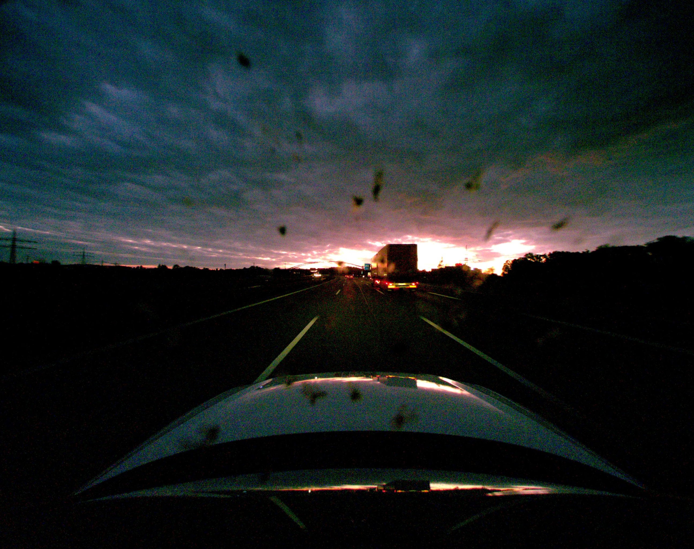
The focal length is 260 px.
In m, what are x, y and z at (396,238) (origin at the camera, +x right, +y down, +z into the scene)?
(3.46, -2.63, 20.12)

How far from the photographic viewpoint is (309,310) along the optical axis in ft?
36.0

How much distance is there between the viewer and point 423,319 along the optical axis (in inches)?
332

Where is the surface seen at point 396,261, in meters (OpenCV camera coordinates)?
(3.49, -0.89, 20.08)

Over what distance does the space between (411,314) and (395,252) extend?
11.1m

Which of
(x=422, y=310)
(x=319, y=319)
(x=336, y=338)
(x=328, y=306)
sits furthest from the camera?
(x=328, y=306)

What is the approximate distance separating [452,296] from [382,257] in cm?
910

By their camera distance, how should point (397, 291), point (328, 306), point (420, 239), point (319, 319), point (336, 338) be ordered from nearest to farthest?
point (336, 338)
point (319, 319)
point (328, 306)
point (420, 239)
point (397, 291)

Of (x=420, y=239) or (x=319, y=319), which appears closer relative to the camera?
(x=319, y=319)

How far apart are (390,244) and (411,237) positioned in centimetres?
165

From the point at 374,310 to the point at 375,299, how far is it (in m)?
4.63

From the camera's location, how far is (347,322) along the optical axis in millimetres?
8111

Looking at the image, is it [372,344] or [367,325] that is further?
[367,325]

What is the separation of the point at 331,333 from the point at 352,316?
2.58 m

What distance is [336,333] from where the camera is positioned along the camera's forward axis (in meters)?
6.59

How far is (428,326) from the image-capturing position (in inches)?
288

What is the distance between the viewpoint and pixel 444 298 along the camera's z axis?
49.8 feet

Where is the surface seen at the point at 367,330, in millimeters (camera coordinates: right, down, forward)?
(413, 1514, 6981)

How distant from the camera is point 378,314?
31.5 ft

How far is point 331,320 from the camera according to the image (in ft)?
28.6

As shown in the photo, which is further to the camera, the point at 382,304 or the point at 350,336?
the point at 382,304

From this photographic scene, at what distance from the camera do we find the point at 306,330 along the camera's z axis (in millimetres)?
7061

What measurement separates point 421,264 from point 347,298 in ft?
23.1
